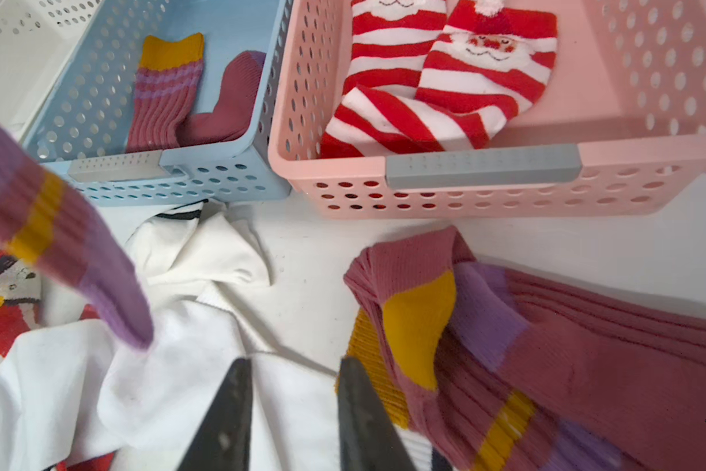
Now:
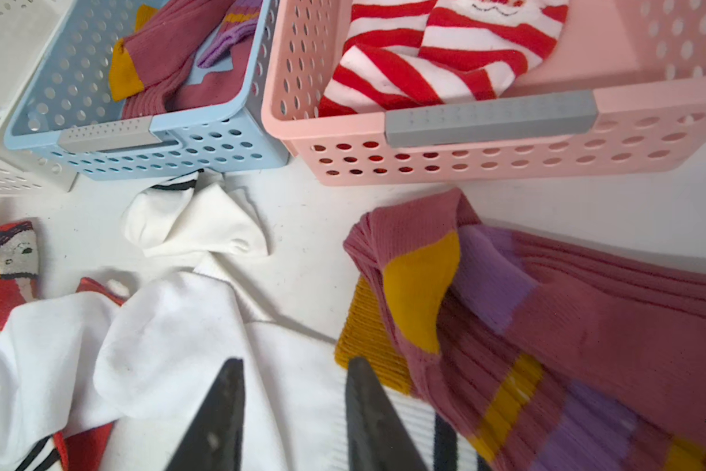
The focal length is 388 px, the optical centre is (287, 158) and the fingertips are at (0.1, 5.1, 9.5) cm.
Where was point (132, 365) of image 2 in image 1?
[136, 394]
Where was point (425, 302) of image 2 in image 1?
[423, 340]
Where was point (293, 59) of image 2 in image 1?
[298, 97]
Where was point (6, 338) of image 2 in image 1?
[9, 364]
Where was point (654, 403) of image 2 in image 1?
[638, 441]
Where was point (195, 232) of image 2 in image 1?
[199, 261]
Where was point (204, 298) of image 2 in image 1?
[207, 328]
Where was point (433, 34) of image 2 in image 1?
[430, 76]
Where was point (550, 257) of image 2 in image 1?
[540, 296]
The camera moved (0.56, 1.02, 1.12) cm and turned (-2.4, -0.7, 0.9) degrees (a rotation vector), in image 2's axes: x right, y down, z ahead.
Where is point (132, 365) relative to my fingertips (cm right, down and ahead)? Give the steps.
In image 1: (136, 394)
Lens distortion: small
With the camera's turn undone = (136, 394) rotated by (2.4, 0.7, -0.9) degrees = (148, 373)
Parallax in x = 148 - 132 = 16 px
Pixels from centre = 148 - 287 = -139 px
Depth = (focal length * move right - pixels from centre * move ahead) / parallax = (388 * 0.56 - (-139) * 1.12) / 16 = (217.28 - (-155.68)) / 16 = 372.96 / 16 = 23.3 cm
Right of the camera ≈ -9.3 cm
Down from the camera ≈ 11.6 cm
Offset = (right, down, depth) - fingertips = (-9.3, 11.6, 23.3) - (0.1, 5.1, 9.5) = (-9.4, 6.5, 13.8) cm
Would closing now pinch that exact spot? no
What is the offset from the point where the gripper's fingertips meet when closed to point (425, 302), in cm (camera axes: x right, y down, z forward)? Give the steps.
In image 1: (423, 340)
Lens distortion: small, but non-square pixels can throw off triangulation
Depth by eye ≈ 14.8 cm
Right of the camera ≈ 5.3 cm
Down from the camera ≈ 5.1 cm
Offset = (right, down, depth) - fingertips = (5.3, 5.1, 14.8) - (0.1, 5.1, 9.5) = (5.2, 0.0, 5.3) cm
Would closing now pinch that exact spot? no
